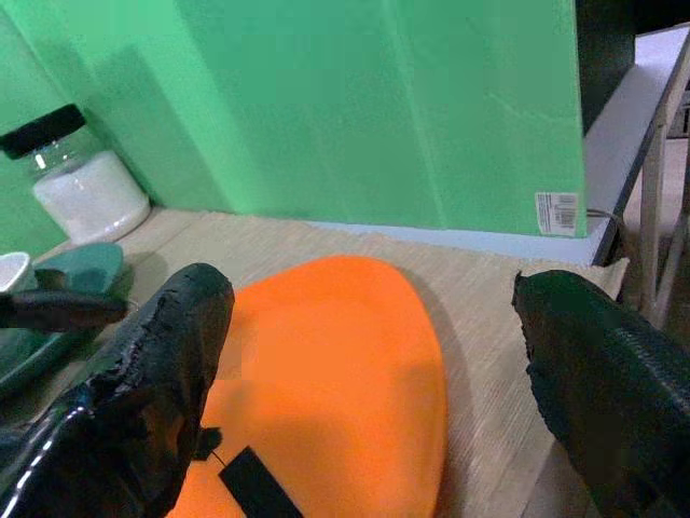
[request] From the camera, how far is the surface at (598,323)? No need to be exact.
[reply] Approximately 3 inches.
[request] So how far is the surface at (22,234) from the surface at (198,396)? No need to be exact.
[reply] Approximately 25 inches.
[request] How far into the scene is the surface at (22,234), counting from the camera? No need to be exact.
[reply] Approximately 22 inches.
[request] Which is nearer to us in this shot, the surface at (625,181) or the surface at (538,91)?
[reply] The surface at (538,91).
